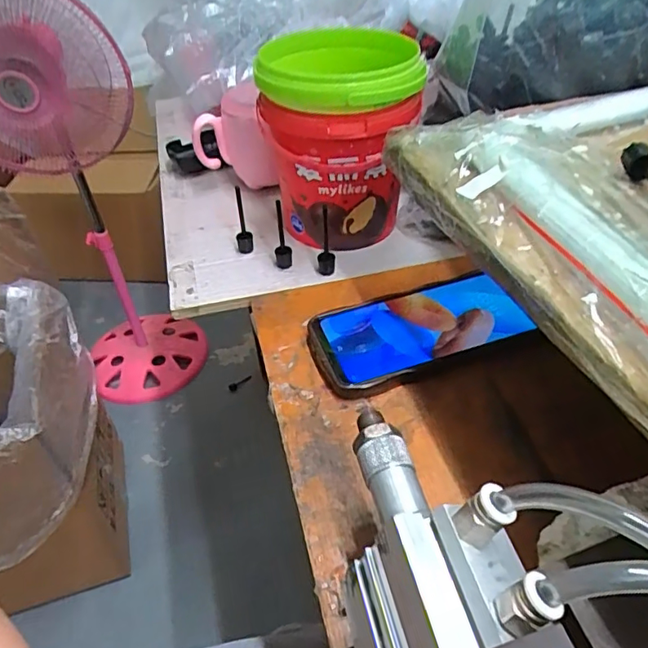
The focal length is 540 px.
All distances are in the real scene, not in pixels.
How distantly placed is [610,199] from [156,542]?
1.059 meters

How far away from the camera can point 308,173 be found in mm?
442

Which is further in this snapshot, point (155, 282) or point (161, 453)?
point (155, 282)

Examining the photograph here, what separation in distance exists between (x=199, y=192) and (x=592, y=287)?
45.6 centimetres

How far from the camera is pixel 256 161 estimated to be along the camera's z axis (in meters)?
0.550

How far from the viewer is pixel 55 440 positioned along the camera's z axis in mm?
721

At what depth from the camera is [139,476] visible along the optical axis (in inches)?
45.72

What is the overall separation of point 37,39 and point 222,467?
33.86 inches

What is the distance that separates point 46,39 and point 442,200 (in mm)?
894

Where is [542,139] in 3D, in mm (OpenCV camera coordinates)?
(122, -104, 305)

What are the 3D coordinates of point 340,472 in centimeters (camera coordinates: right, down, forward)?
(1.0, 8.8, 32.3)

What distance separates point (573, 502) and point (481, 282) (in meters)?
0.269

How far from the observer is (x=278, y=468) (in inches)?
44.93

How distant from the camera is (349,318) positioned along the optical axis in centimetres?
40.3

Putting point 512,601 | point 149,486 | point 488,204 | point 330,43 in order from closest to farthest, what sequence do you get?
point 512,601 < point 488,204 < point 330,43 < point 149,486

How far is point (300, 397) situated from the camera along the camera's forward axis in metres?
0.364

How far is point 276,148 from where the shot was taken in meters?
0.454

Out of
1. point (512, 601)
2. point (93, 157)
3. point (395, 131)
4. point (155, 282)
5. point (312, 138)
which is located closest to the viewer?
point (512, 601)

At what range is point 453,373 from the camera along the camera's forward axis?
369 millimetres

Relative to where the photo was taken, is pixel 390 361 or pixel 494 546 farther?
pixel 390 361

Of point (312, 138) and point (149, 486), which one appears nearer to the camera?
point (312, 138)

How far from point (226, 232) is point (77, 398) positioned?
1.560 ft

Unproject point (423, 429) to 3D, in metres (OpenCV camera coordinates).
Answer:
(0.062, 0.066, 0.341)
